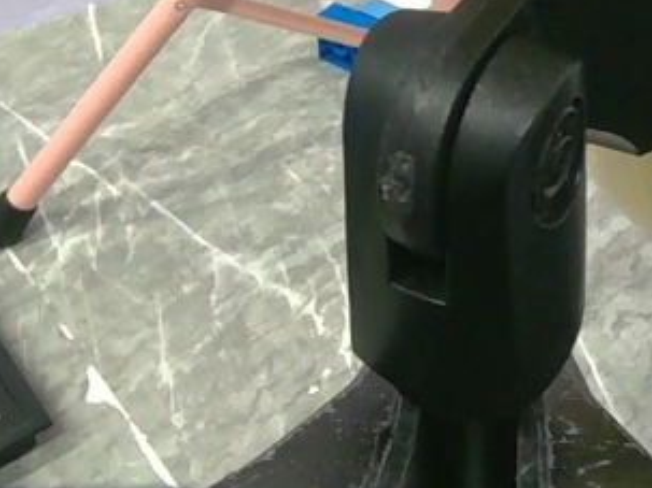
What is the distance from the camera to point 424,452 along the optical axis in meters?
0.094

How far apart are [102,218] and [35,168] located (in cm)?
4.7

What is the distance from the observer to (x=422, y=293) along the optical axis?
8.6 centimetres

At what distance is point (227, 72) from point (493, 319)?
0.521m

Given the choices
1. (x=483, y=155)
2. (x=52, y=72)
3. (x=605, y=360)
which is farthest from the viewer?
(x=52, y=72)

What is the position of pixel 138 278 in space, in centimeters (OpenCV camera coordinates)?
(-8.6, 1.6, 47.4)

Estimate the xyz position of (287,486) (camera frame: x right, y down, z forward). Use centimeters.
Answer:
(-0.3, 2.1, 8.3)

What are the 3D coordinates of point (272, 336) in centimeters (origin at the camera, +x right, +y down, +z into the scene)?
(-2.2, 4.3, 44.5)

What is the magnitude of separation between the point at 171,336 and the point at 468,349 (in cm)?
37.2

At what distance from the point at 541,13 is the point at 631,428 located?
13.49 inches

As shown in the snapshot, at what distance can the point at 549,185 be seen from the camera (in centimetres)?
8.2

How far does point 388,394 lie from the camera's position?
0.343 ft

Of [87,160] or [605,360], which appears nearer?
[605,360]

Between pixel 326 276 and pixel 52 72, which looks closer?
pixel 326 276

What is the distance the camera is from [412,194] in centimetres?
8.0

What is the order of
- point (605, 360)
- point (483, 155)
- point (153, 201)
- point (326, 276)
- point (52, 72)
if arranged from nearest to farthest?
1. point (483, 155)
2. point (605, 360)
3. point (326, 276)
4. point (153, 201)
5. point (52, 72)

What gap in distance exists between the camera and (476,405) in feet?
0.299

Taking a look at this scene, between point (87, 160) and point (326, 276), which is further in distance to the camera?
point (87, 160)

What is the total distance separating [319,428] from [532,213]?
33 mm

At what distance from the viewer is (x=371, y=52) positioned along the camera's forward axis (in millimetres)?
84

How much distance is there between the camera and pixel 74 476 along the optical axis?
402mm

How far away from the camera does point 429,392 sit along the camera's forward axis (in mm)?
92
